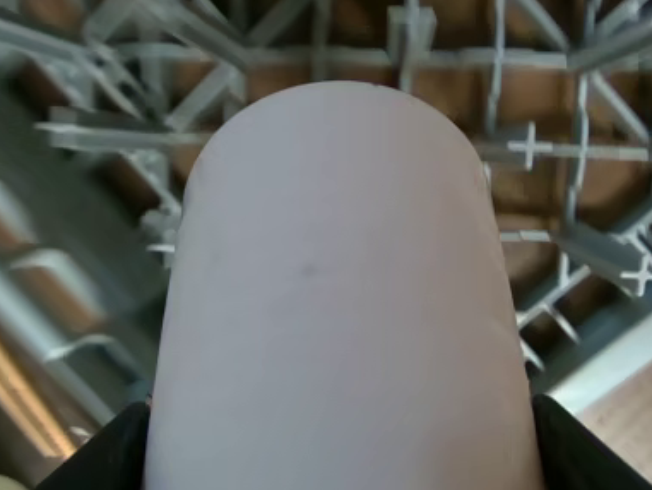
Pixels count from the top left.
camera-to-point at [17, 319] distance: 18.7 centimeters
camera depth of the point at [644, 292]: 24.2 centimeters
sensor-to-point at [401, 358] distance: 7.3 centimeters
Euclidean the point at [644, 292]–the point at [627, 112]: 7.9 centimeters
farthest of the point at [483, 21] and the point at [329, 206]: the point at [483, 21]
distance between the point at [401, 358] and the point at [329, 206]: 2.5 centimeters
